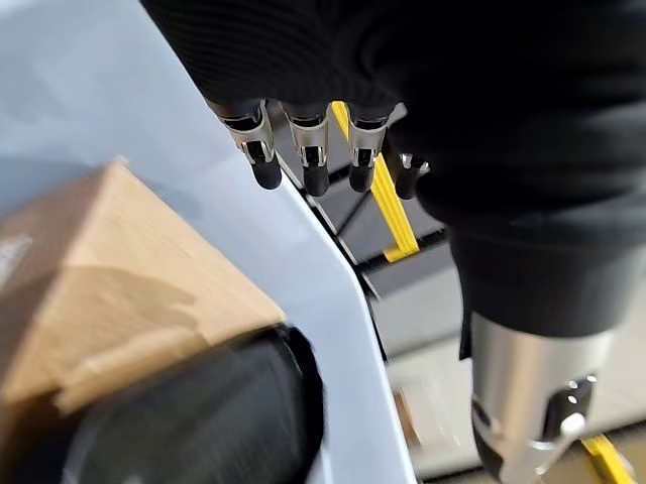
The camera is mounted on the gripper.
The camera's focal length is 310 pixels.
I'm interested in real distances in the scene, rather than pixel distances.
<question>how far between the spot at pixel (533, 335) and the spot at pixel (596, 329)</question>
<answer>10 millimetres</answer>
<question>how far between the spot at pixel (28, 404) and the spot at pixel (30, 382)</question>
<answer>7 millimetres</answer>
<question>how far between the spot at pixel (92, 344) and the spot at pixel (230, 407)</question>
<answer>65 millimetres</answer>
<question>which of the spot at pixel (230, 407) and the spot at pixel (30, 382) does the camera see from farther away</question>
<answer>the spot at pixel (230, 407)</answer>
